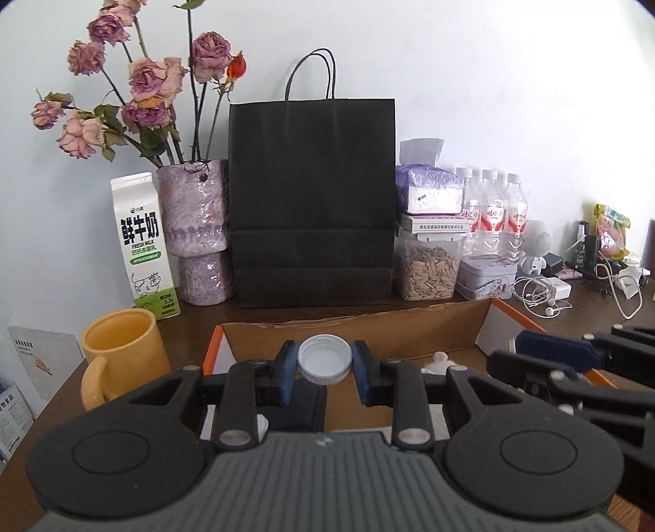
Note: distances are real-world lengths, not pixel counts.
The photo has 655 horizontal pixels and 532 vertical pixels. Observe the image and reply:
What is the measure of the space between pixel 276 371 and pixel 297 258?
379 mm

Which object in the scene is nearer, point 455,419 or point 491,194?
point 455,419

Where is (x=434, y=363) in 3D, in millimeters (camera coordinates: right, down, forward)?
(105, 87, 273)

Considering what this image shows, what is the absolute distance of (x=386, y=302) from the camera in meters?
0.501

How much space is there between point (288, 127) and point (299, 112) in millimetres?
28

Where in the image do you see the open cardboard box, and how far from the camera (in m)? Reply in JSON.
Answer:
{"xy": [352, 327], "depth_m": 0.321}

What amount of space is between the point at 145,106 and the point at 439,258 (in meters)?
0.495

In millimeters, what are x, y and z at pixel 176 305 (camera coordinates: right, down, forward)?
(-246, 53, 462)

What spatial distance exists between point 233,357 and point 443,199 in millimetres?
368

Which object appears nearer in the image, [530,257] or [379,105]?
[379,105]

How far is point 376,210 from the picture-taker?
451mm

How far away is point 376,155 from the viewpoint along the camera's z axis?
16.68 inches

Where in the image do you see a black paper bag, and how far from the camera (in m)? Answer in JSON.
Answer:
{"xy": [312, 197], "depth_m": 0.451}

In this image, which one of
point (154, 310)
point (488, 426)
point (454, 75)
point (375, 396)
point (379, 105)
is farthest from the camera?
point (454, 75)

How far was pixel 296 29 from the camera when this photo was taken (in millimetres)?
437

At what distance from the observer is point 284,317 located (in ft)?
1.552

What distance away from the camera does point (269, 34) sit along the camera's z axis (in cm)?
43.8

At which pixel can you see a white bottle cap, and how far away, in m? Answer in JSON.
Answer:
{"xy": [324, 360], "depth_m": 0.135}

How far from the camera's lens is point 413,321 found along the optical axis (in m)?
0.331

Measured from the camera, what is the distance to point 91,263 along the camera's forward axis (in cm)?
57.2
